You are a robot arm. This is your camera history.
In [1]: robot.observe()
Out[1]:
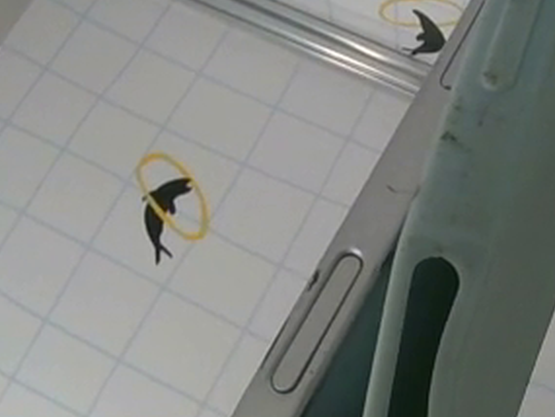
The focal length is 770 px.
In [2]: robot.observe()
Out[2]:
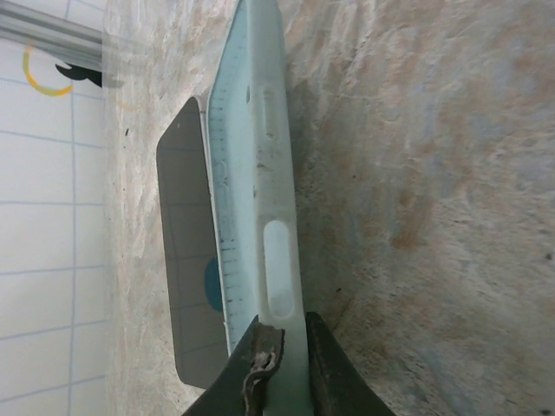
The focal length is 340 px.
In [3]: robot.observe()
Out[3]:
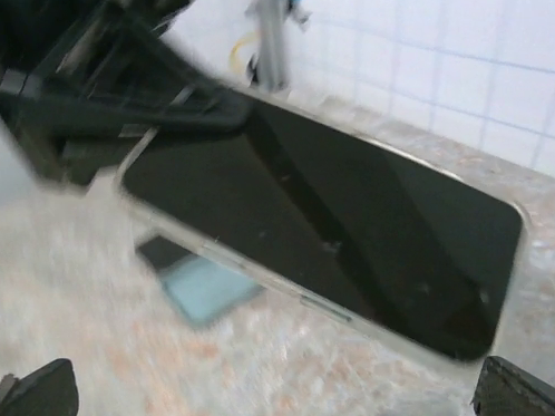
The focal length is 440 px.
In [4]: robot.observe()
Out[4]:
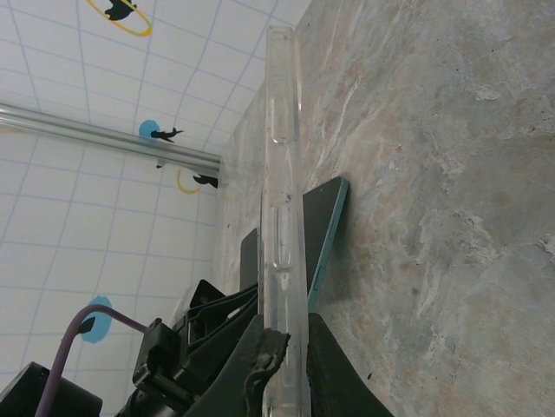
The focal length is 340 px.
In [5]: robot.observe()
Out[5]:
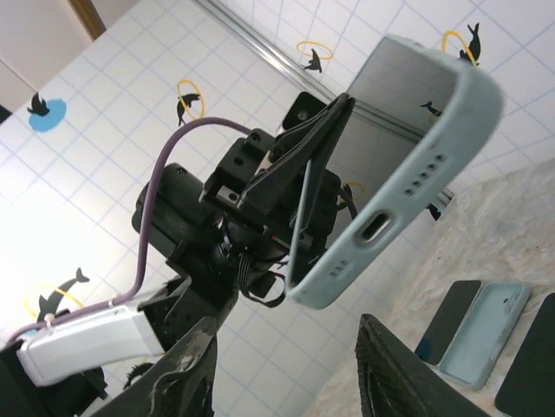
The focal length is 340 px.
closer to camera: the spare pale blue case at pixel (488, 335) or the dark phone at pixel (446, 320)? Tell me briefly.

I'd say the spare pale blue case.

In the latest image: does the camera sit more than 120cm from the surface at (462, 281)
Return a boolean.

false

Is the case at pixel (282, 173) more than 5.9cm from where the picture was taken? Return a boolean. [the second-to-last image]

true

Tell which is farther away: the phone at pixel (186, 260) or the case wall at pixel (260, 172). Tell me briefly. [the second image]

The more distant is the phone.

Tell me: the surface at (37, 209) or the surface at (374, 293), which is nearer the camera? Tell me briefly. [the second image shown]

It's the surface at (374, 293).

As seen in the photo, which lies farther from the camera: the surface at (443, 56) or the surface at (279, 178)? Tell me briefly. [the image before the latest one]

the surface at (443, 56)

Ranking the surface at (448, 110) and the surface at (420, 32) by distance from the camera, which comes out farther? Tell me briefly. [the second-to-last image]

Looks like the surface at (420, 32).

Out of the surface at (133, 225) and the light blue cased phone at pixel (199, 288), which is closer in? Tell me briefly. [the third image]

Closer: the light blue cased phone at pixel (199, 288)

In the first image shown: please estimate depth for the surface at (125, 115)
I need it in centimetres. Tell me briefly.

88.1cm.

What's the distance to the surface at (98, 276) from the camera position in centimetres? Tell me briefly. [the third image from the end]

The camera is 44.7cm from the surface at (98, 276).

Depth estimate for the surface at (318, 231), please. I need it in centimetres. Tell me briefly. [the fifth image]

Roughly 21.0cm.

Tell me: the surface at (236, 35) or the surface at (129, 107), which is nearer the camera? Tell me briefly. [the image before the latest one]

Closer: the surface at (236, 35)

